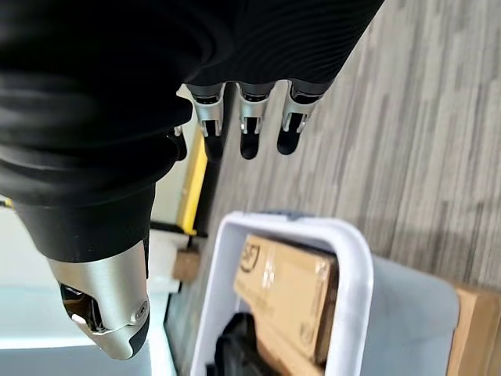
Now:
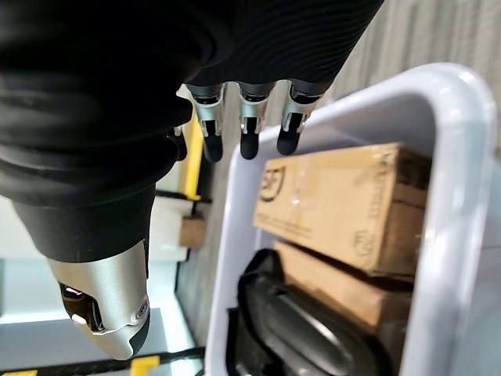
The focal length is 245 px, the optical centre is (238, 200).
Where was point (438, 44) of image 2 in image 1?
[403, 133]
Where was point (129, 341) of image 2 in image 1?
on the gripper
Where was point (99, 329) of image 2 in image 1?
on the gripper
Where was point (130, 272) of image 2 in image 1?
on the gripper
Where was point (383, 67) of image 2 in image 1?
[358, 144]
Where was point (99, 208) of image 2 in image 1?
on the gripper
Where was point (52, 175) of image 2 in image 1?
on the gripper
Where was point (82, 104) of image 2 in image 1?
on the gripper
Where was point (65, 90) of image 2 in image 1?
on the gripper
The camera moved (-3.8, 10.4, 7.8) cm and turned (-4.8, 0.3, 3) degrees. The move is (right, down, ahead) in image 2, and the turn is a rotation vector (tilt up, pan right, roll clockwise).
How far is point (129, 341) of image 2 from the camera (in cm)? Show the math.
Match in image 1: it moves with the camera, so can't triangulate
Estimated depth ≈ 9.2 cm
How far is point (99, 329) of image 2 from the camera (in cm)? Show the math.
Match in image 1: it moves with the camera, so can't triangulate
Estimated depth ≈ 8.5 cm
